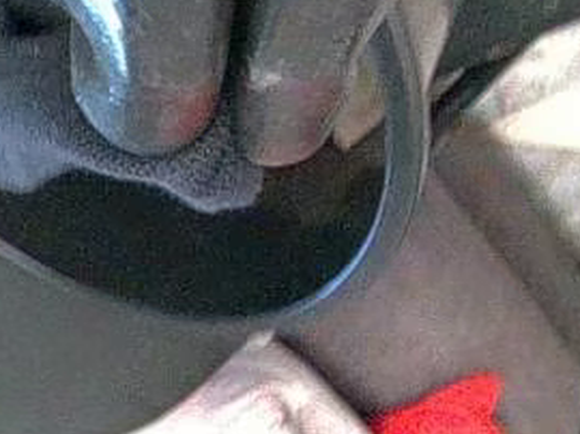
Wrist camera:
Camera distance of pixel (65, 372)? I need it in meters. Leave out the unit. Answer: 0.465
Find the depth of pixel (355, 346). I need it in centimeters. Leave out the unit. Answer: 69.3
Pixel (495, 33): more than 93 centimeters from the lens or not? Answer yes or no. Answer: no
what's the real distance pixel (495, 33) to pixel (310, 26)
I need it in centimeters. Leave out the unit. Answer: 42.5
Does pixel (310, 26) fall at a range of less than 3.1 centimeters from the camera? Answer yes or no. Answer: no
